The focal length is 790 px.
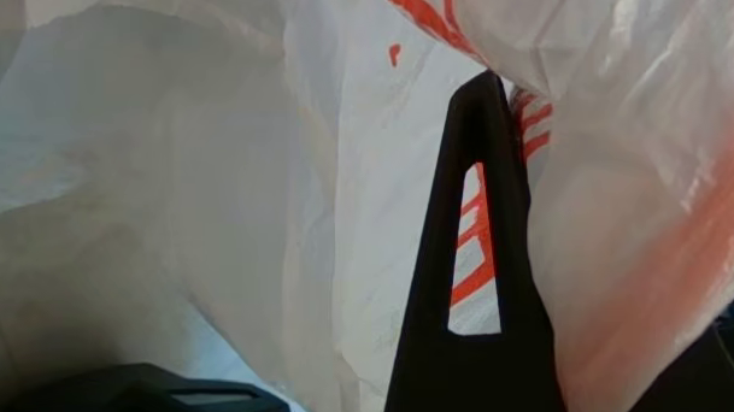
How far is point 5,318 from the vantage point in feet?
2.415

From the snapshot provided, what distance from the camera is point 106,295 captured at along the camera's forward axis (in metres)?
0.828

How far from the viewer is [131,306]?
851mm

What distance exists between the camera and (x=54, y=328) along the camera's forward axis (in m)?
0.783

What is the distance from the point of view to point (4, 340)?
740 millimetres

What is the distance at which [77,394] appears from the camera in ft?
2.184

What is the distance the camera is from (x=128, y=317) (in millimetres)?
850
